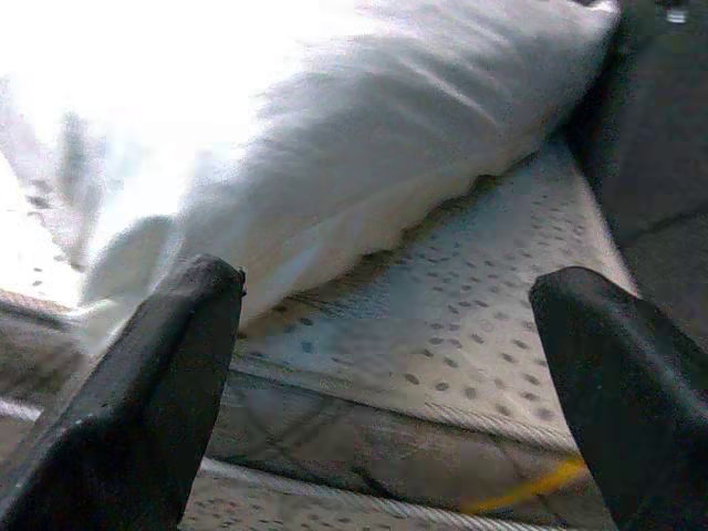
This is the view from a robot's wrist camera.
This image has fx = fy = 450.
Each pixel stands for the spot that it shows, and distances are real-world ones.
The spot at pixel (405, 22) is how far from the spot at pixel (38, 249)?
=> I'd say 26.8 centimeters.
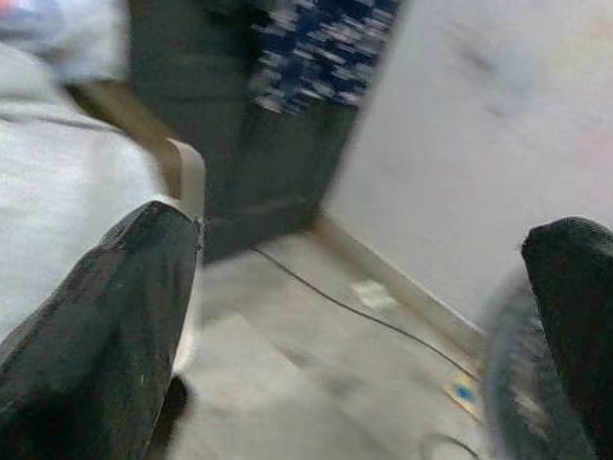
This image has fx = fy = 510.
The spot at pixel (579, 248) is how far from the spot at pixel (272, 375)?
=> I'd say 109.0 centimeters.
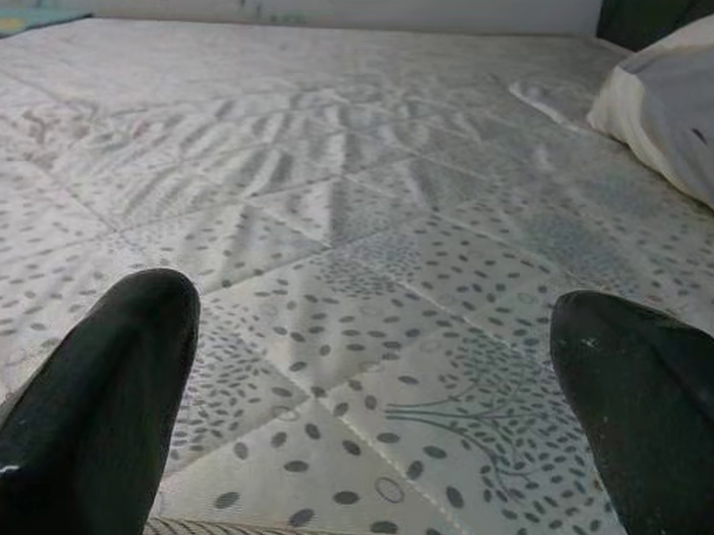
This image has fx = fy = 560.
The spot at pixel (655, 322) is how far from the spot at pixel (462, 238)?
=> I'd say 31.1 centimeters.
